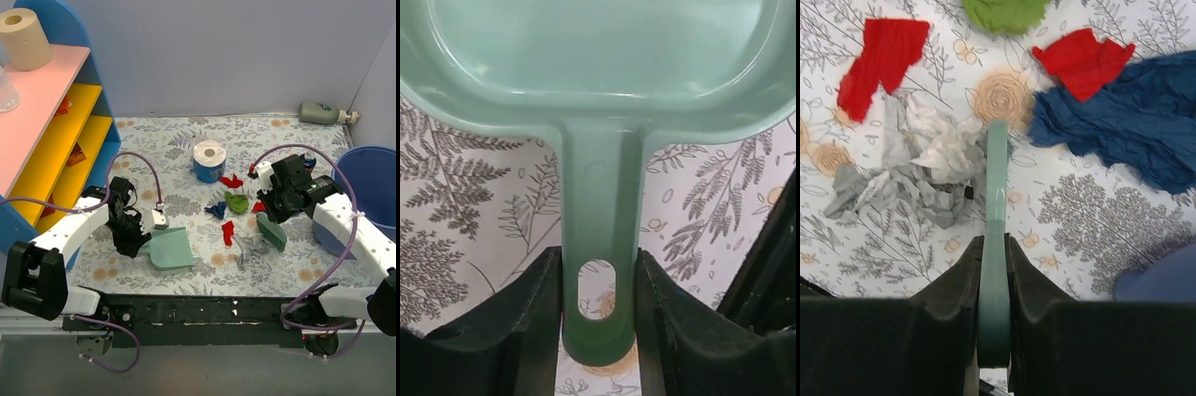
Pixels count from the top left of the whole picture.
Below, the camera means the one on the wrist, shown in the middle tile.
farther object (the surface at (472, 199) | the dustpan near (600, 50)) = surface at (472, 199)
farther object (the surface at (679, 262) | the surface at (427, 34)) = surface at (679, 262)
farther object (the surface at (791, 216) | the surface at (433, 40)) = surface at (791, 216)
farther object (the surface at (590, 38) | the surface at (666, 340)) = surface at (590, 38)
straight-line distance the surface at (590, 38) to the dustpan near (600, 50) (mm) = 5
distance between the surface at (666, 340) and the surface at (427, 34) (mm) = 115
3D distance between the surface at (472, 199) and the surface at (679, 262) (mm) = 115
